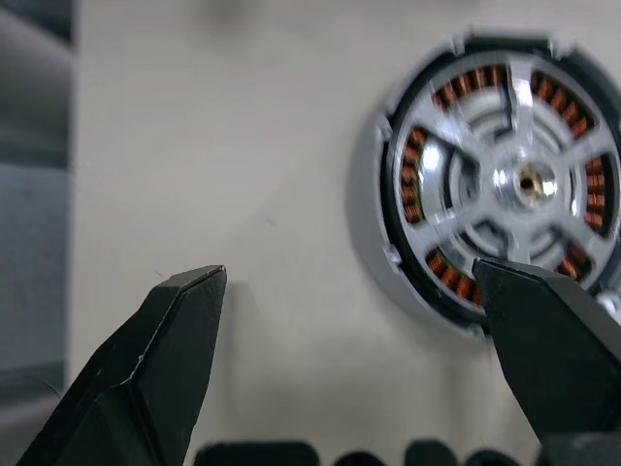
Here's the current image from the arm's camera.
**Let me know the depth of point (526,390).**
It's about 8.0 cm away.

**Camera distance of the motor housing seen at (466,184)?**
Around 12.0 cm.

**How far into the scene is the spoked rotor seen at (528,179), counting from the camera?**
Maybe 11.8 cm.

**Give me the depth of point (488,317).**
Roughly 9.6 cm from the viewpoint.

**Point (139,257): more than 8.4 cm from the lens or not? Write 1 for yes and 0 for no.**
1

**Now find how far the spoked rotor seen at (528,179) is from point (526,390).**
I get 6.6 cm.

